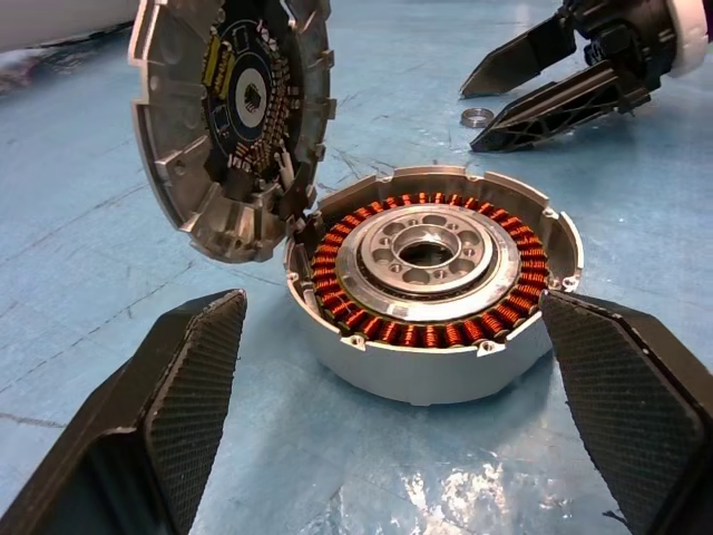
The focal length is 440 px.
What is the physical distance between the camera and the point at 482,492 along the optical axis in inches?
4.59

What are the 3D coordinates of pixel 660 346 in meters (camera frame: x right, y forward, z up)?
(0.049, 0.071, -0.012)

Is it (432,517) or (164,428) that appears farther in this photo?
(432,517)

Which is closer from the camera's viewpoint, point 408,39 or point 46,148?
point 46,148

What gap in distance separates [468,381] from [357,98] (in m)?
0.254

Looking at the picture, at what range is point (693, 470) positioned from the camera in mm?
61

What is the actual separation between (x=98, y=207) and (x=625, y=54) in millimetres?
287

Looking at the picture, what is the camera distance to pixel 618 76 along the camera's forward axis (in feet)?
0.689

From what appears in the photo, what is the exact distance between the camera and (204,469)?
7.7 cm

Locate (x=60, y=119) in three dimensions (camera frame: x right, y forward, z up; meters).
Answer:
(-0.240, 0.345, 0.121)

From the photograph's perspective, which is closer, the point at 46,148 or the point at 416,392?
the point at 416,392

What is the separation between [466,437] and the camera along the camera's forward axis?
0.128m

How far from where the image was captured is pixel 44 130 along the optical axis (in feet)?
1.093

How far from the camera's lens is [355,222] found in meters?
0.167

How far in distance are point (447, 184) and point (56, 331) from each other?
170 mm

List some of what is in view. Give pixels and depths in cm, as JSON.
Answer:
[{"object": "housing", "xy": [436, 284], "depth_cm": 13.3}, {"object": "lid", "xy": [230, 112], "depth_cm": 11.6}]

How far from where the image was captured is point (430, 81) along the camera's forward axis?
1.067 ft

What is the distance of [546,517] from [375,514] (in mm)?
43
